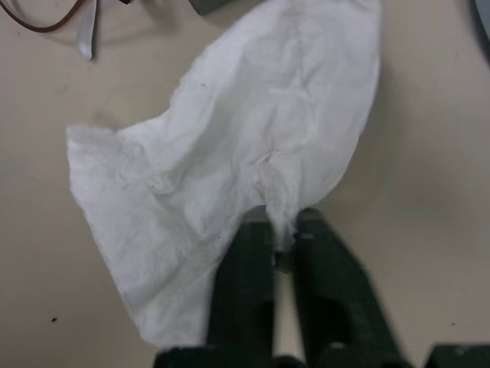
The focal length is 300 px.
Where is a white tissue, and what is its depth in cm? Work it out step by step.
Position in the image: (261, 126)
Opposite edges: (102, 255), (376, 80)
Size in pixels = √((376 - 102)² + (255 - 80)²) = 325 px
Physical size ≈ 10.4 cm
Distance from the camera = focal length · physical size / size in pixels = 300 · 10.4 / 325 = 9.6 cm
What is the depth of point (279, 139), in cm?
10.0
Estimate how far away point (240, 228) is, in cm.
8.4
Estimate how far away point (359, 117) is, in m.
0.098
